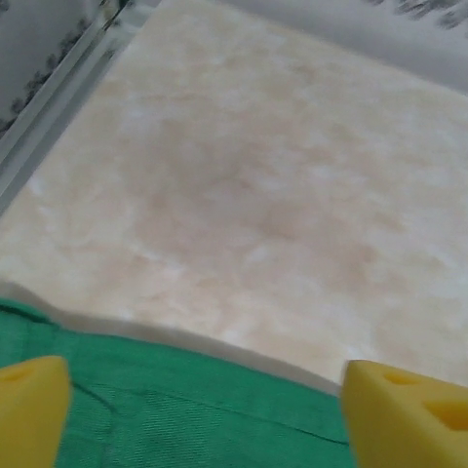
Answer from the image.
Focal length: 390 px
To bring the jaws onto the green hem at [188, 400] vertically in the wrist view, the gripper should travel 11.1 centimetres down.
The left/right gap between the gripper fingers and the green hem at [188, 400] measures 0.9 centimetres to the left.
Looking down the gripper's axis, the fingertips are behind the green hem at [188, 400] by 8.9 centimetres.
